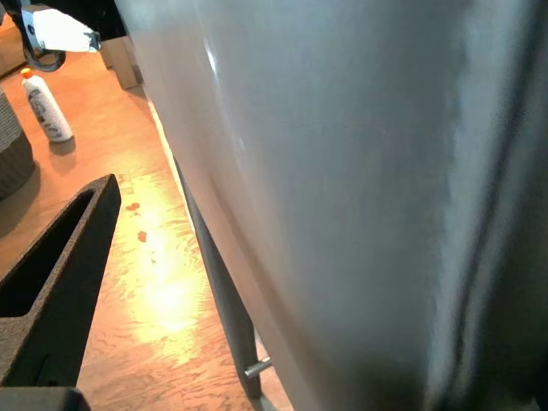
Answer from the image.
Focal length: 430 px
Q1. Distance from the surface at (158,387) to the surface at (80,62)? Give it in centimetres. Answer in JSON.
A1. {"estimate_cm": 177.1}

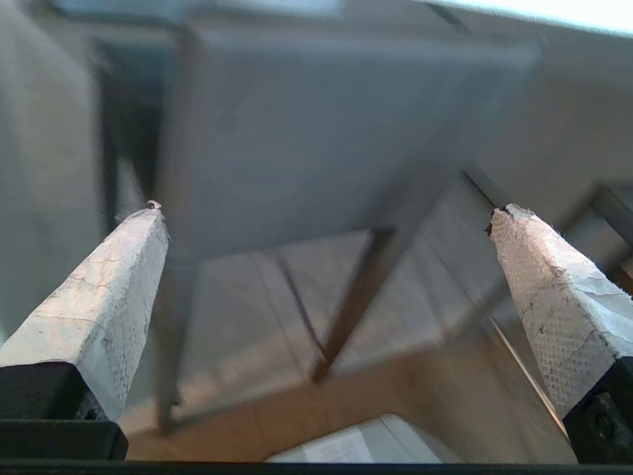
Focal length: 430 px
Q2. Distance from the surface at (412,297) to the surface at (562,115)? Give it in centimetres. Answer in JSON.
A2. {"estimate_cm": 70.5}

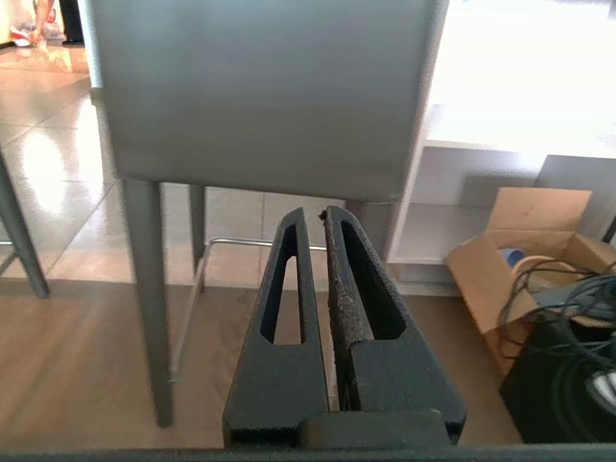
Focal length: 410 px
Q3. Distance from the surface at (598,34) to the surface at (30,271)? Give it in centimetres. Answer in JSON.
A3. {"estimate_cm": 155.9}

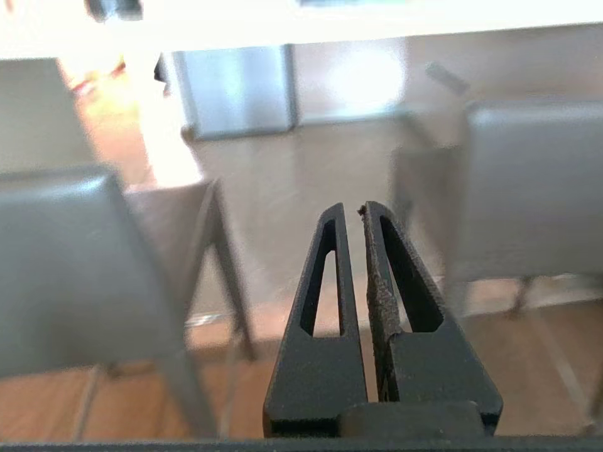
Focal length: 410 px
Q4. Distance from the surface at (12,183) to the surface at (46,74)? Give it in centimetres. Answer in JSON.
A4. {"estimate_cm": 105.5}

